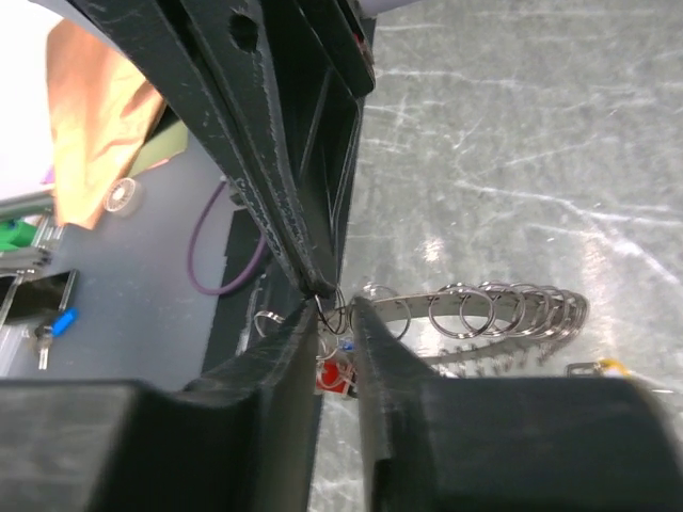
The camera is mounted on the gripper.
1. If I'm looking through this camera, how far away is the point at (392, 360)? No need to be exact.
0.09 m
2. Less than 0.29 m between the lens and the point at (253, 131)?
yes
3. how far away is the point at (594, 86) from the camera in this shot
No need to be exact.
0.41 m
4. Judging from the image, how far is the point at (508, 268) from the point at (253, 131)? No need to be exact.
0.31 m
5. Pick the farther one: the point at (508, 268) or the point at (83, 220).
the point at (83, 220)
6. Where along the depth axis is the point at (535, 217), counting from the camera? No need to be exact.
0.39 m
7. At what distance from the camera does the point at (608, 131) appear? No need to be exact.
0.39 m
